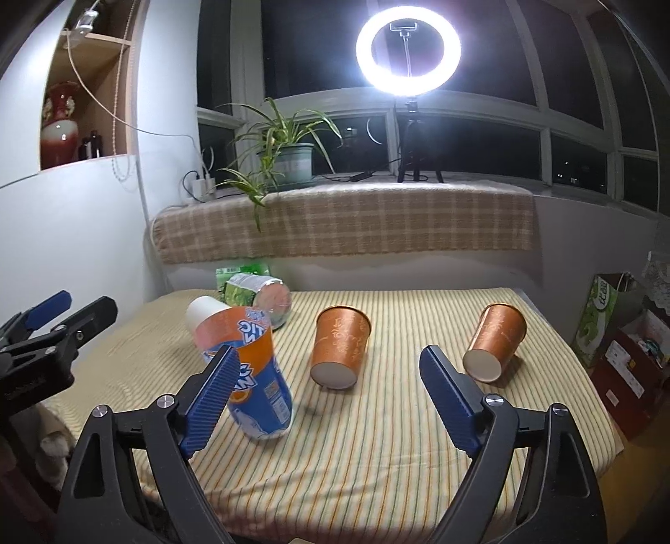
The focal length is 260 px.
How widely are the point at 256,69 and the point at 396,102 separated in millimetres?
739

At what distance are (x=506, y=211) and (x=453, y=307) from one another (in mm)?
240

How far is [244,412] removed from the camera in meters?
0.19

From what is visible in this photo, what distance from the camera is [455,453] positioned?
17.7cm

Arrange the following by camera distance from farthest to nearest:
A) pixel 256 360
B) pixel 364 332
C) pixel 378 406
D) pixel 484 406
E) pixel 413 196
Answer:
pixel 413 196 → pixel 364 332 → pixel 378 406 → pixel 256 360 → pixel 484 406

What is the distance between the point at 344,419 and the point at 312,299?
0.28 m

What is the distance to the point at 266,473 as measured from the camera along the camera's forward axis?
18.1cm

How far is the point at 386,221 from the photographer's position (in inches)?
19.03

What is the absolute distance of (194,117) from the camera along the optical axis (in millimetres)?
702

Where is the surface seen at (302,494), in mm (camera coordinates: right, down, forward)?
(-24, 184, 160)

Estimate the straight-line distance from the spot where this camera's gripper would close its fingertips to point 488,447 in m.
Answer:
0.09

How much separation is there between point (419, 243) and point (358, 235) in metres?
0.12

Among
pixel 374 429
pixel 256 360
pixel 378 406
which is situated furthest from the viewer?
pixel 378 406

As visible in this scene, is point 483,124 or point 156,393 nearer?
point 156,393

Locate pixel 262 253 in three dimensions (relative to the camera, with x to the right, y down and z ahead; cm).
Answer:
(-14.8, -5.4, 55.4)

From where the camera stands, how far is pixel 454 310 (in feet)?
1.32

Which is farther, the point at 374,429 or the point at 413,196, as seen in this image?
the point at 413,196

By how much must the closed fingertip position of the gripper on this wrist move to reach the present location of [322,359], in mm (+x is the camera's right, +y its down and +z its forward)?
(-9, 49, 130)

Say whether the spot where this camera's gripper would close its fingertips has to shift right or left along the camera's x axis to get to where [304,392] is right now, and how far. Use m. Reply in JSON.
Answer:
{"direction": "left", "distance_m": 0.031}

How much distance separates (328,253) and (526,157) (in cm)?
129.8

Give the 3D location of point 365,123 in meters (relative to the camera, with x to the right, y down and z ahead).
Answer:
(0.175, -0.755, 1.091)

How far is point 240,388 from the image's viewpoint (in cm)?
18.3

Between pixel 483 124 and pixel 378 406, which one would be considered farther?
pixel 483 124

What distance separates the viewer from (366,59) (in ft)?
1.52

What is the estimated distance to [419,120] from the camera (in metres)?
0.49

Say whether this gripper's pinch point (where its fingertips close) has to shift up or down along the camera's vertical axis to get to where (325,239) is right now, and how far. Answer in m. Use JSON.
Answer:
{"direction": "up", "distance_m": 0.114}

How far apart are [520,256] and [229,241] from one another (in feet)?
2.18
